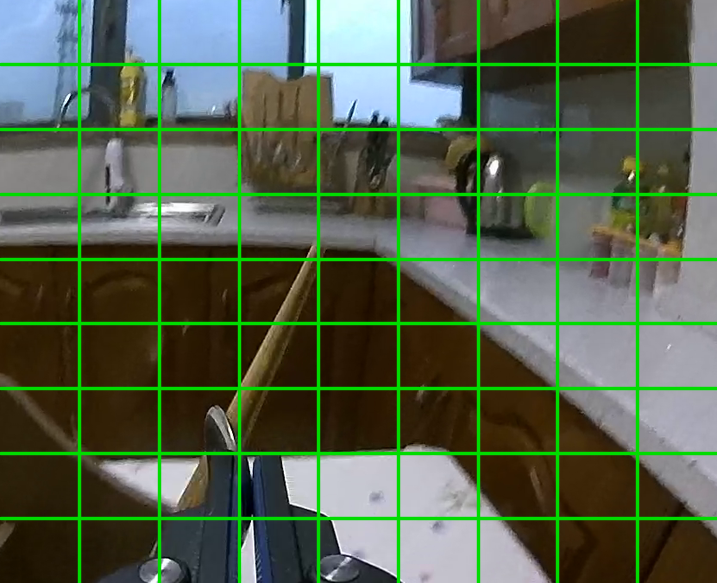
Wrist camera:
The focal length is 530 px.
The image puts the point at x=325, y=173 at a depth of 1.387m.
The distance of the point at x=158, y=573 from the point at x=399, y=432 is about 0.829m.
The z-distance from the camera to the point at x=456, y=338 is 0.682m.
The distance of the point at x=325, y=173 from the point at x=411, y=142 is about 0.357m.
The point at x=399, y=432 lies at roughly 0.867m from the camera.
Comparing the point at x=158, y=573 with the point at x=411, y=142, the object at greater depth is the point at x=411, y=142.
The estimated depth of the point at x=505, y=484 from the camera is 0.527m.
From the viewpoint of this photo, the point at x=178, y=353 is 1.029m away.
